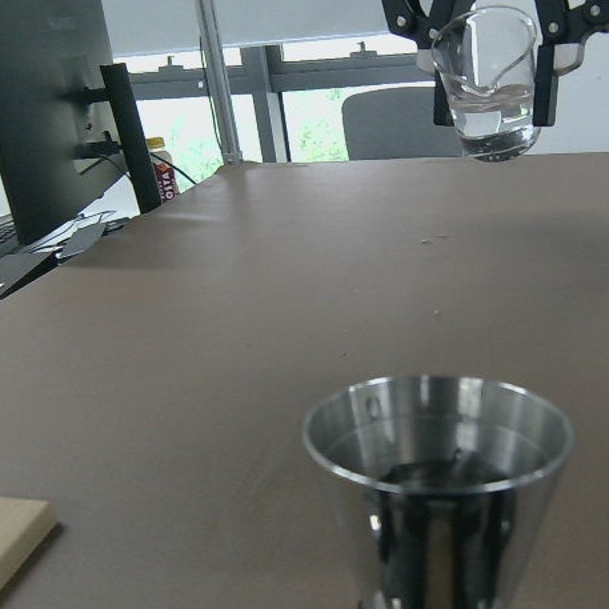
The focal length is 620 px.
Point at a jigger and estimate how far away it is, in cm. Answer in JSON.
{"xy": [440, 468], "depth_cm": 13.1}
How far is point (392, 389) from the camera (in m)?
0.134
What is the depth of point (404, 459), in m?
0.133
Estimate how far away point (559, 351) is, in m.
0.529
